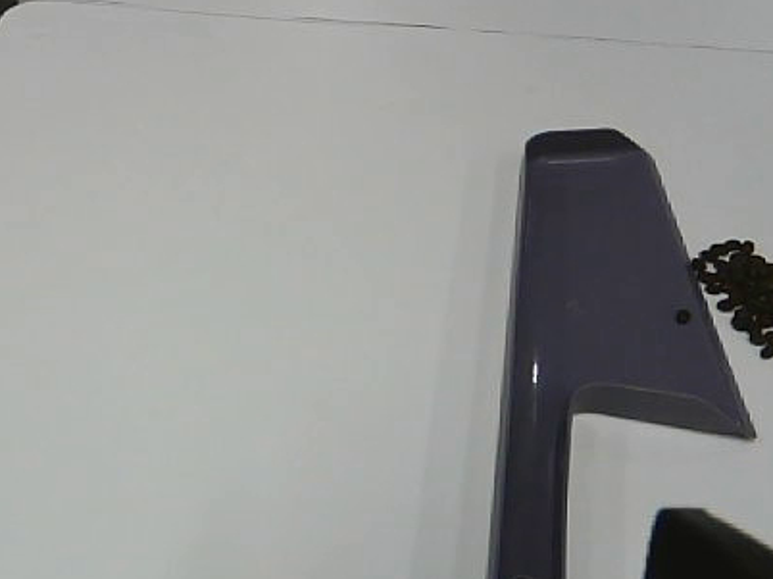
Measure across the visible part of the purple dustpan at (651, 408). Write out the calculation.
True size ≈ 11.8 cm
Edges: (501, 395), (749, 417)
Apparent size = √((749 - 501)² + (417 - 395)²) = 249 px
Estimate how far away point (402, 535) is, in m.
0.421
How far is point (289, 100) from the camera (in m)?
0.628
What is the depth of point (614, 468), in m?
0.448
